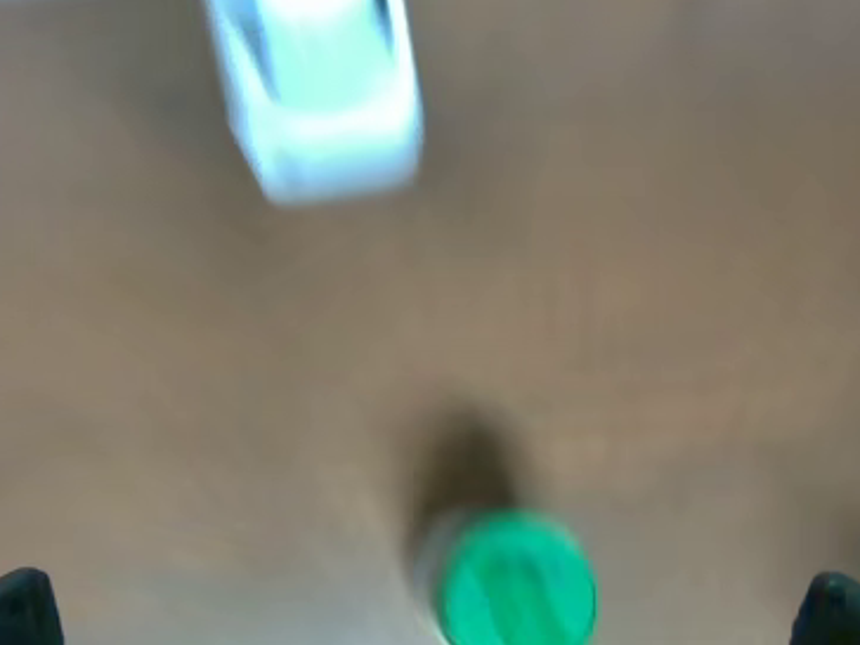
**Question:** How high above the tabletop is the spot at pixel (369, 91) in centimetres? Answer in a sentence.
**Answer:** Its height is 7 cm.

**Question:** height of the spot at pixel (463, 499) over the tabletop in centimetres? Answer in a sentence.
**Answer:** Its height is 0 cm.

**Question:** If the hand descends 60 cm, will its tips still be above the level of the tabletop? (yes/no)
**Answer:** No.

